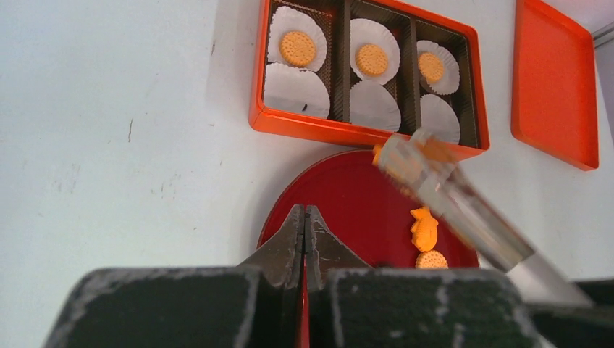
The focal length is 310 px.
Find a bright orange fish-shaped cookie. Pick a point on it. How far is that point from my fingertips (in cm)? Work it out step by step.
Where the fingertips would meet: at (305, 212), depth ≈ 14.9 cm
Bright orange fish-shaped cookie: at (425, 225), depth ≈ 40.6 cm
Forward = object depth - fingertip depth = 40.6 - 14.9 = 25.7 cm
Right of the fingertips ≈ 15.5 cm
Down from the fingertips ≈ 4.7 cm
Total distance = √(forward² + right² + down²) = √(25.7² + 15.5² + 4.7²) = 30.4 cm
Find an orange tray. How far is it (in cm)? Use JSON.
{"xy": [555, 87], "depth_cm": 59.7}
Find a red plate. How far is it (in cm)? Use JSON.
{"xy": [363, 206], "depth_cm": 39.6}
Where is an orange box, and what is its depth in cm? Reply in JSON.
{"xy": [414, 25], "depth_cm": 44.1}
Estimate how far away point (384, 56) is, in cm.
44.6
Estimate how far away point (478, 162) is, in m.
0.488
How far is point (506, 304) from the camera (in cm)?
3.2
